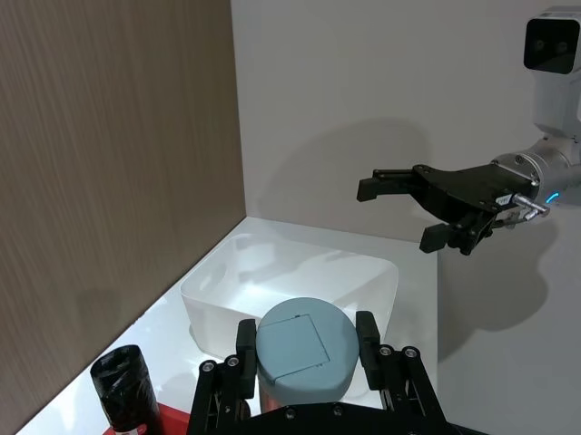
<question>Point (x=398, y=258) closer than the lid @ (x=303, y=349)? Yes or no?</question>
<answer>no</answer>
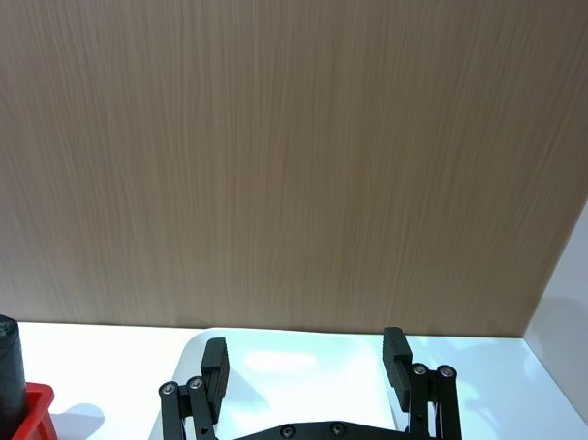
<question>The white box @ (x=308, y=374) closer than point (x=60, y=282)? Yes or no?</question>
<answer>yes</answer>
